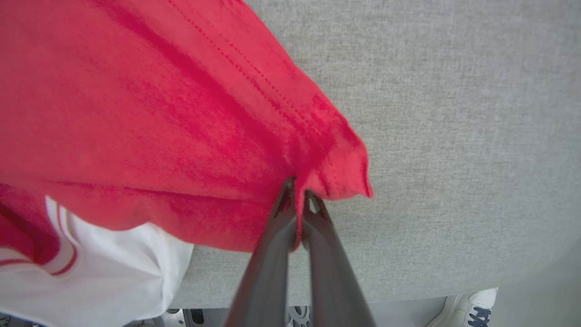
Point (481, 165) appears at a camera distance of 130 mm.
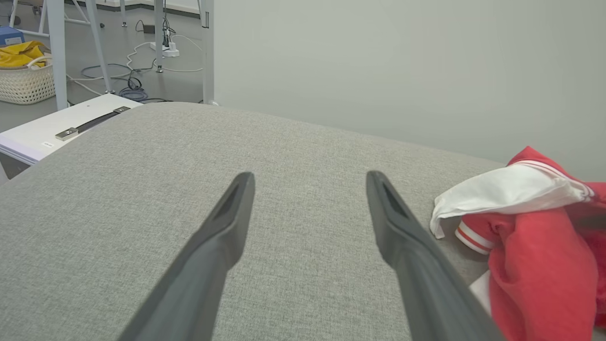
Point (282, 256) appears at a camera distance of 236 mm.
